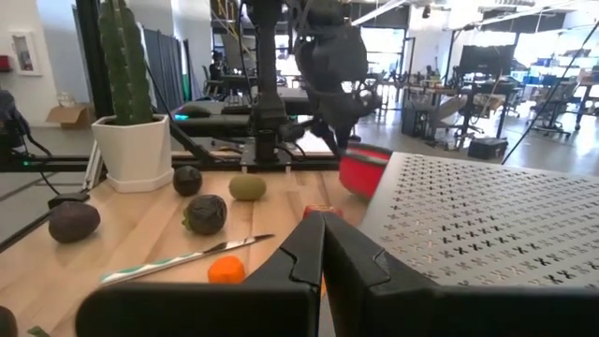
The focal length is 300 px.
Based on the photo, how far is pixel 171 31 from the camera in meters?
5.18

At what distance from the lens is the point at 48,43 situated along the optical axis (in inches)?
170.93

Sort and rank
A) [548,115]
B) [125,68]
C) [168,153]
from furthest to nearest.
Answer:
[548,115] → [168,153] → [125,68]

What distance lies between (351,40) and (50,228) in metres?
0.49

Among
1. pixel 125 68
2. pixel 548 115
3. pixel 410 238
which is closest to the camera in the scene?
pixel 410 238

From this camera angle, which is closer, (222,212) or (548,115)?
(222,212)

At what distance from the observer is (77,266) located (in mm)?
384

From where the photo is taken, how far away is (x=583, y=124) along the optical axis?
16.758 ft

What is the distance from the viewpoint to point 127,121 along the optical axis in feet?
1.93

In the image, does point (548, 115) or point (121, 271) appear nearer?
point (121, 271)

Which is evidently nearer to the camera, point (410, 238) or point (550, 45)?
point (410, 238)

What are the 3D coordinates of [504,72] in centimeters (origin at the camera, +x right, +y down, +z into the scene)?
(288.7, -136.8, 420.1)

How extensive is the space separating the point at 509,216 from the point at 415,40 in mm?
5877

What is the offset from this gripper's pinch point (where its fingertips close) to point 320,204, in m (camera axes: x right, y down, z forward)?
(0.034, 0.046, 0.471)

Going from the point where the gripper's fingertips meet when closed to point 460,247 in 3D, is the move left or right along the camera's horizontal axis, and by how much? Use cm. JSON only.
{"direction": "right", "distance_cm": 8.3}

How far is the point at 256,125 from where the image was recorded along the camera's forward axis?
2.427ft

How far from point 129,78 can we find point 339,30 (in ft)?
1.33

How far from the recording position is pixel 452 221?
0.20m

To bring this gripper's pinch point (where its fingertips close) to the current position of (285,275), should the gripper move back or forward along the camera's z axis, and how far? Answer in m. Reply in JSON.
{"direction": "back", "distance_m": 0.048}

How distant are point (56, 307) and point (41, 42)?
5.57 metres

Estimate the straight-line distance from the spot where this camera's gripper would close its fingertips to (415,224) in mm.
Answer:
114

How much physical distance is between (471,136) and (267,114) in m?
4.71

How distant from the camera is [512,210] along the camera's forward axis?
0.22 meters

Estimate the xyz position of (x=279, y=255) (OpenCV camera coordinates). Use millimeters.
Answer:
(-4, 20, 71)

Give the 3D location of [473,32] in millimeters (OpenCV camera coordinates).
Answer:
(2959, -2324, 5062)

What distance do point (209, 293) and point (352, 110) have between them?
47.2 centimetres

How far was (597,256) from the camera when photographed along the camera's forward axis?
169 mm
